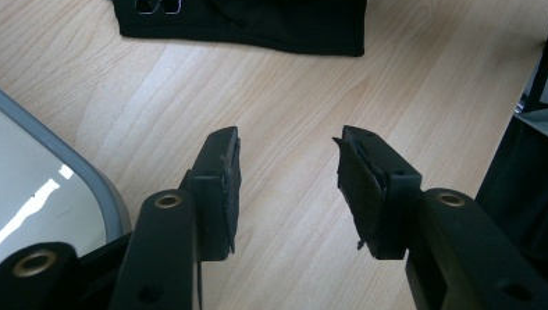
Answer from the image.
**How far away does point 317,129 sit from the point where this was shot, in meters? Digits only.**
0.215

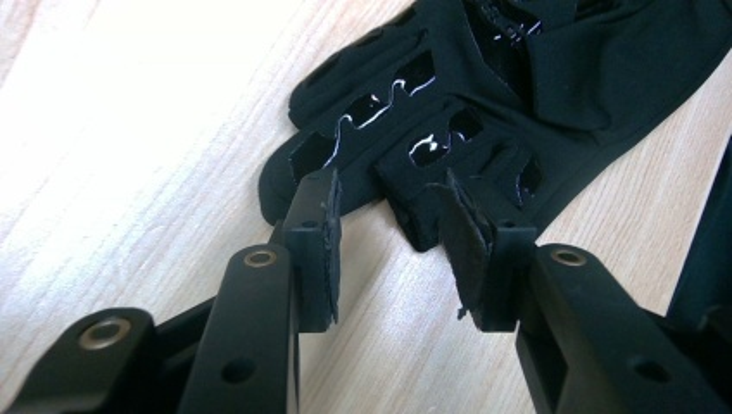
**How far away does point 282,31 sit from the point where this was shot, in meters? Digits only.**
0.139

